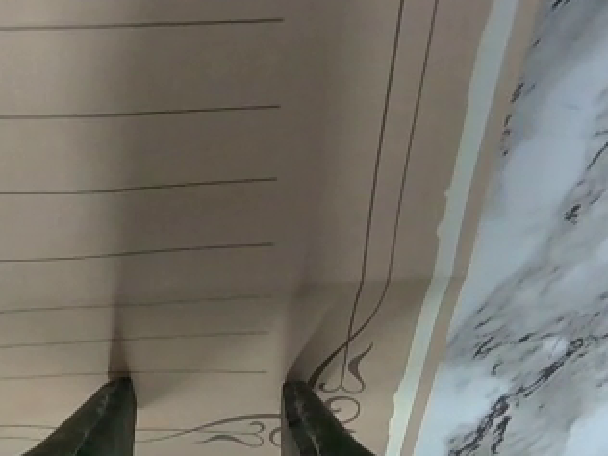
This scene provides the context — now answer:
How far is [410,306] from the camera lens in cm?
13.3

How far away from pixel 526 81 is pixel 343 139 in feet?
0.085

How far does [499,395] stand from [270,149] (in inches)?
2.89

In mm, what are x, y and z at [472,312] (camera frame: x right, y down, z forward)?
(29, 15, 135)

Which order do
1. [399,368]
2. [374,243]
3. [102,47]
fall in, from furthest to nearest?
[399,368] > [374,243] > [102,47]

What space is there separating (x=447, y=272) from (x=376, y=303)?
0.043 ft

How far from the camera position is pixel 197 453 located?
6.23 inches

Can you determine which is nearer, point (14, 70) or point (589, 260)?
point (14, 70)

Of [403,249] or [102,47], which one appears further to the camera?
[403,249]

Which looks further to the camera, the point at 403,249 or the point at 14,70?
the point at 403,249

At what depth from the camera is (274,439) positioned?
0.512 ft

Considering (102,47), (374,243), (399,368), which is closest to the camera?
(102,47)

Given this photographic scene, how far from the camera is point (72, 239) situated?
118 millimetres

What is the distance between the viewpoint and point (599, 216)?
0.123m

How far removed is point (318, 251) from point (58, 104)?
0.046 m

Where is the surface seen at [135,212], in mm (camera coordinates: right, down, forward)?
(-26, -2, 116)

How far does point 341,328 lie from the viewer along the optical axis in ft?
0.442

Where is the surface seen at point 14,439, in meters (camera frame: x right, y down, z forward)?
(-0.061, 0.045, 0.152)

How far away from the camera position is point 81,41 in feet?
0.322

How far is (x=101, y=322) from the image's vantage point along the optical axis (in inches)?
5.13

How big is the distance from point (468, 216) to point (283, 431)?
0.053m

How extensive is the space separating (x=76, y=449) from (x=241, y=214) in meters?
0.043

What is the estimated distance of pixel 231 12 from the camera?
9.7 cm
